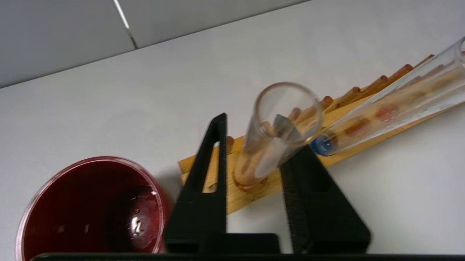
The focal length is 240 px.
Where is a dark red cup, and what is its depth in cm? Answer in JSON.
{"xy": [97, 210], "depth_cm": 19.6}
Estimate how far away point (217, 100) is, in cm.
27.4
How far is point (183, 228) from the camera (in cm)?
7.0
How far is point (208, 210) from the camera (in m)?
0.076
